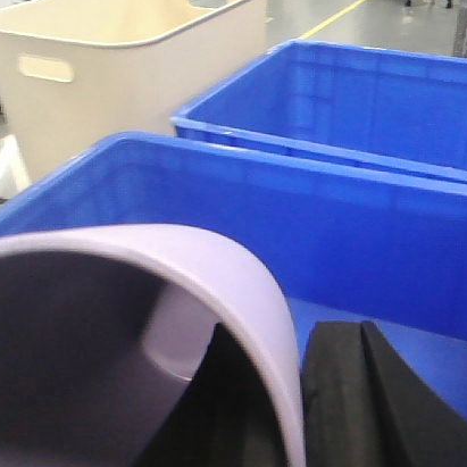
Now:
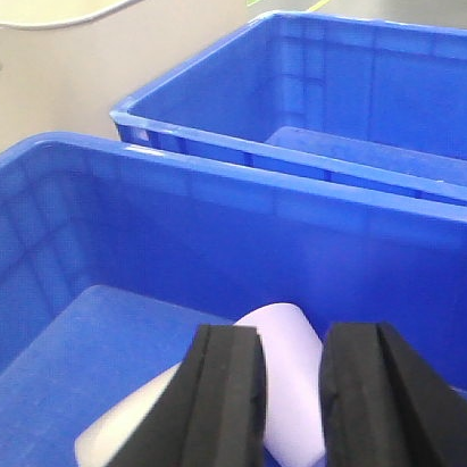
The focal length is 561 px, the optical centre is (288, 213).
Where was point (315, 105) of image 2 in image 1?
[324, 120]
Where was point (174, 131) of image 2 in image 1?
[227, 132]
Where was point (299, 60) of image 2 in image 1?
[311, 82]
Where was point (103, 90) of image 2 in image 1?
[158, 100]
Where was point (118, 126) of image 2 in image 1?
[178, 129]
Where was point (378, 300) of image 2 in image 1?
[399, 265]
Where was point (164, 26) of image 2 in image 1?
[205, 49]
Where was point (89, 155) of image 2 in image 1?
[160, 149]
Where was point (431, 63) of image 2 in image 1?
[426, 84]
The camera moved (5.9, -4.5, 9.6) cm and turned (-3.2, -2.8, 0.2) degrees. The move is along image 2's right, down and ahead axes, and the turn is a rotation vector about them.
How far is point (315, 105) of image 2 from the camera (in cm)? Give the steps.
Same point in image 1: (324, 120)
Lens distortion: small
With the camera's turn undone = (324, 120) rotated by (3.2, 2.8, -0.2) degrees = (352, 87)
Disparity in x = 352 - 315 = 37 px
Pixels from centre = 352 - 288 = 64 px
Depth = (focal length * move right - pixels from centre * move ahead) / disparity = (561 * 5.9 - 64 * 9.6) / 37 = (3309.9 - 614.4) / 37 = 2695.5 / 37 = 72.9 cm
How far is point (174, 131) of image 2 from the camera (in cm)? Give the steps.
Same point in image 1: (227, 132)
Lens distortion: small
With the camera's turn undone = (227, 132) rotated by (3.2, 2.8, -0.2) degrees = (254, 100)
Disparity in x = 254 - 174 = 80 px
Pixels from centre = 254 - 288 = -34 px
Depth = (focal length * move right - pixels from centre * move ahead) / disparity = (561 * 5.9 - (-34) * 9.6) / 80 = (3309.9 - (-326.4)) / 80 = 3636.3 / 80 = 45.5 cm
